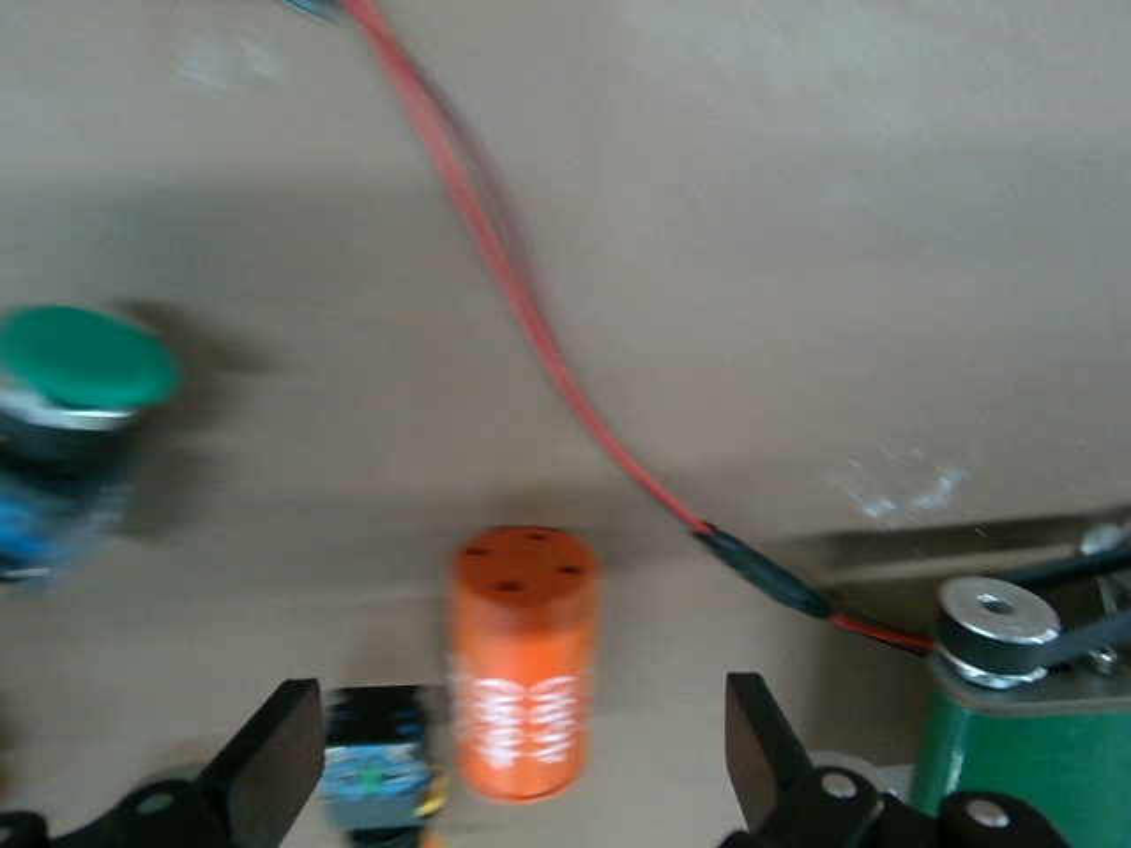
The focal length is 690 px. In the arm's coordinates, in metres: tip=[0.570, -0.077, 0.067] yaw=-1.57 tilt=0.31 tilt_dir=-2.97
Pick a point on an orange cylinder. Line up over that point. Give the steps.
Orange cylinder: at (523, 582)
Going straight down, the gripper lands at: (527, 584)
Error right in the picture ≈ -0.001 m
Error up in the picture ≈ -0.001 m
Picture right, in the arm's axes = (cos(yaw), sin(yaw)) = (cos(-1.57), sin(-1.57)) = (0.001, -1.000)
Picture up, in the arm's axes = (-sin(yaw), cos(yaw)) = (1.000, 0.001)
Move = error right × picture right + error up × picture up = -0.001 × (0.001, -1.000) + (-0.001) × (1.000, 0.001) = (-0.001, 0.001) m
Target = tip + move = (0.570, -0.077) + (-0.001, 0.001) = (0.569, -0.076) m
Length of the move = √((-0.001)² + 0.001²) = 0.001 m
Lined up to begin with (within 0.02 m)? 0.001 < 0.02, so yes
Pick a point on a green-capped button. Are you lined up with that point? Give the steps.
Green-capped button: at (80, 357)
Going straight down, the gripper lands at: (527, 584)
Error right in the picture ≈ -0.113 m
Error up in the picture ≈ 0.072 m
Picture right, in the arm's axes = (cos(yaw), sin(yaw)) = (cos(-1.57), sin(-1.57)) = (0.001, -1.000)
Picture up, in the arm's axes = (-sin(yaw), cos(yaw)) = (1.000, 0.001)
Move = error right × picture right + error up × picture up = -0.113 × (0.001, -1.000) + 0.072 × (1.000, 0.001) = (0.072, 0.113) m
Target = tip + move = (0.570, -0.077) + (0.072, 0.113) = (0.642, 0.036) m
Length of the move = √(0.072² + 0.113²) = 0.134 m
Lined up (within 0.02 m)? 0.134 ≥ 0.02, so no
